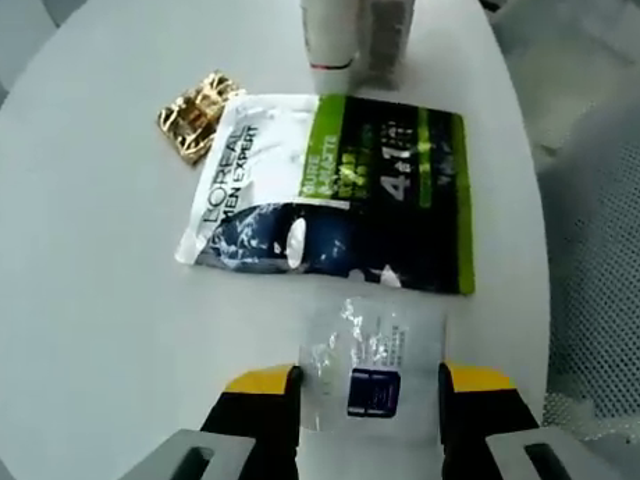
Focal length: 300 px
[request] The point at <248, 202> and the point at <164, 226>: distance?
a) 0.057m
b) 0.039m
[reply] a
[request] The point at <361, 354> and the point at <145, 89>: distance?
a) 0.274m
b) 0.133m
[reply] a
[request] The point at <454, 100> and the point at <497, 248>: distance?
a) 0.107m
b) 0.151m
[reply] a
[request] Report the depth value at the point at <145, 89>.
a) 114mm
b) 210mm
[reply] b
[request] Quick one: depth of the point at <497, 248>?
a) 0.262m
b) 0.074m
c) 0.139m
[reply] c
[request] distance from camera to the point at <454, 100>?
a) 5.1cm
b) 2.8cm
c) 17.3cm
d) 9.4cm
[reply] c
